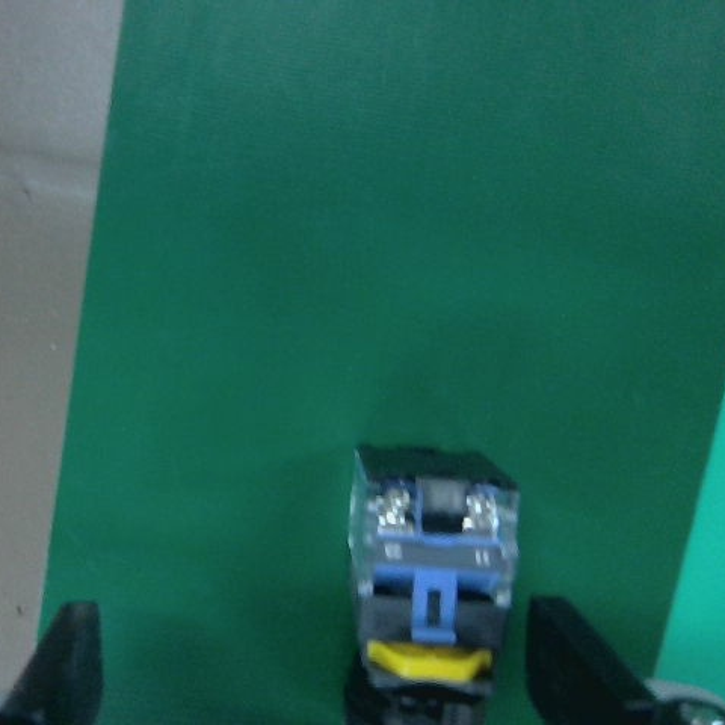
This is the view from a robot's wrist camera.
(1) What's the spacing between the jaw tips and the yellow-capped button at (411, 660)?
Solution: 3 cm from the fingertips.
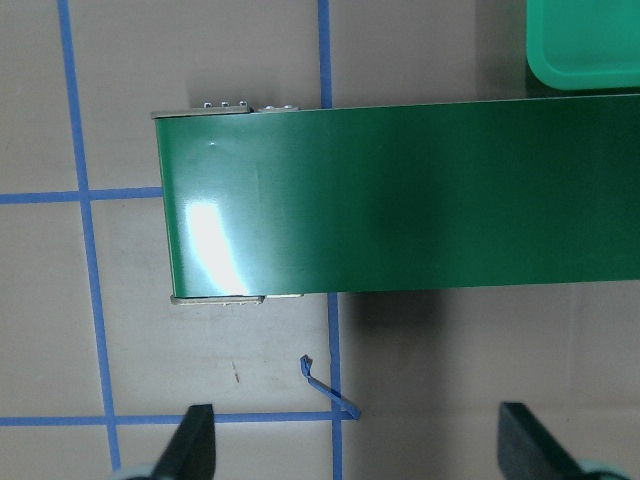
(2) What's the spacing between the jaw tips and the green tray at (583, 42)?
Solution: 42 cm from the fingertips.
